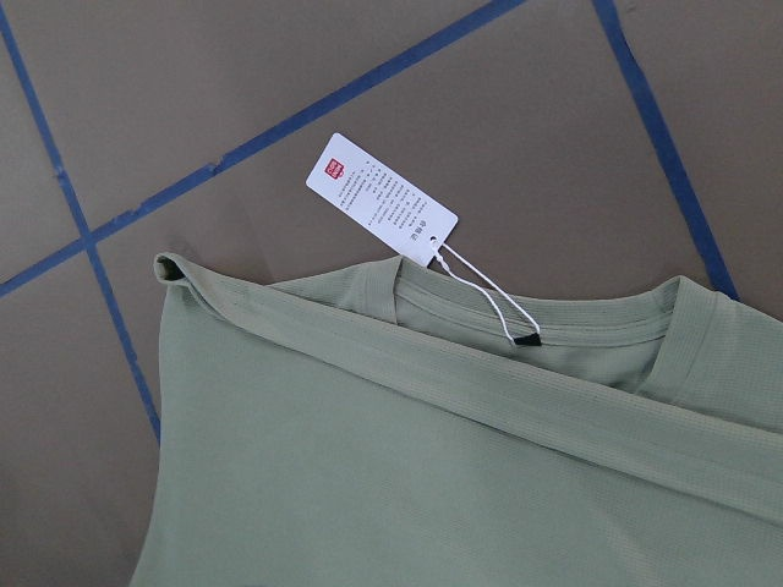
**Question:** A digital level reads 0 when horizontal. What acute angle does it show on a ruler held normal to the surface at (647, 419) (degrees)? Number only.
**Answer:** 89

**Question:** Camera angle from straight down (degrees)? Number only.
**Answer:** 18

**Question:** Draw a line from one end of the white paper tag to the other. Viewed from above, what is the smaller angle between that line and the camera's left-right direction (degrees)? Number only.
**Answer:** 35

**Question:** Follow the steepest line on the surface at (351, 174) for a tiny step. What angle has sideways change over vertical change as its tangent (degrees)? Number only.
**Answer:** 89

